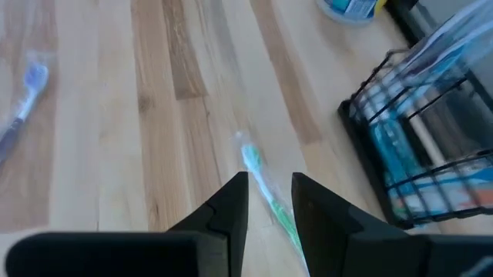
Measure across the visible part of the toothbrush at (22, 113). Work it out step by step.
Physical size ≈ 10.9 cm
Opposite edges: (5, 159), (41, 64)
Size in pixels = √((41 − 5)² + (159 − 64)²) = 102 px
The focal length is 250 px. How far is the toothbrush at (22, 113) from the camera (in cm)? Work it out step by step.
Distance = focal length × physical size ÷ size in pixels = 250 × 10.9 ÷ 102 = 26.7 cm
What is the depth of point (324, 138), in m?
0.302
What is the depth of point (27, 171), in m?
0.247
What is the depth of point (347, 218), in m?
0.065
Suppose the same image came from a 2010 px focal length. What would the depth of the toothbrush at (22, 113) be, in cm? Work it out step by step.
Distance = focal length × physical size ÷ size in pixels = 2010 × 10.9 ÷ 102 = 214.8 cm
